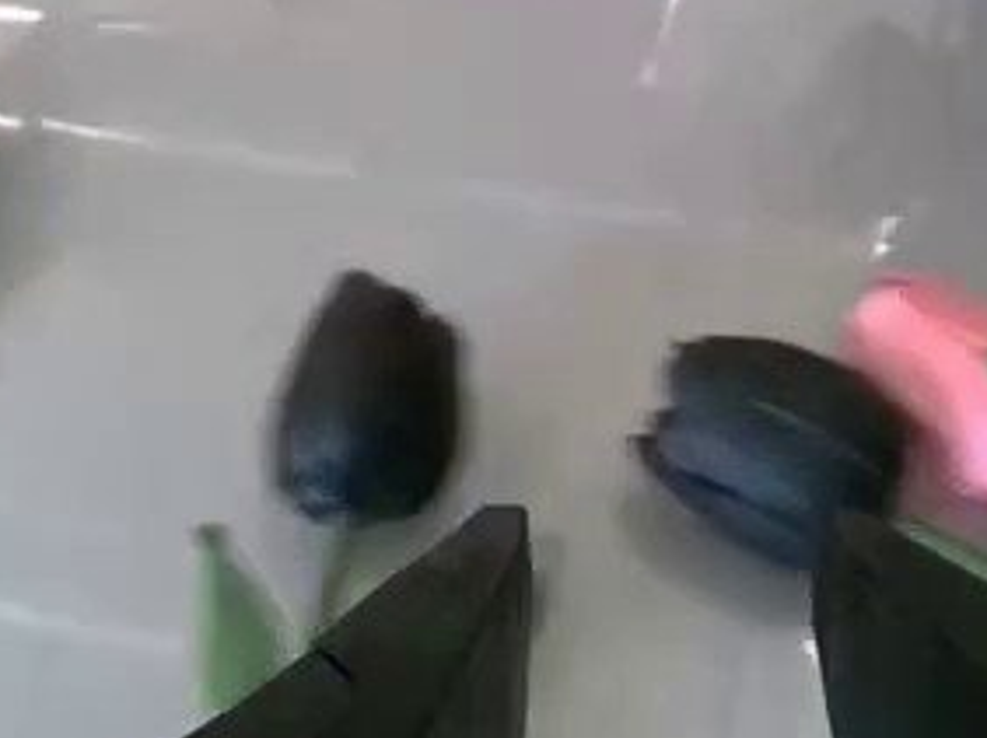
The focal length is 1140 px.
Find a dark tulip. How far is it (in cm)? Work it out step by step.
Position in the image: (771, 445)
Edges: (669, 394), (888, 503)
Apparent size = √((888 - 669)² + (503 - 394)²) = 245 px
Real size ≈ 4.0 cm
Depth = focal length × real size / apparent size = 1140 × 4.0 / 245 = 18.6 cm
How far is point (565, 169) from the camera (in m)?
0.26
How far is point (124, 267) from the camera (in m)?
0.25
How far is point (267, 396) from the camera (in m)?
0.23
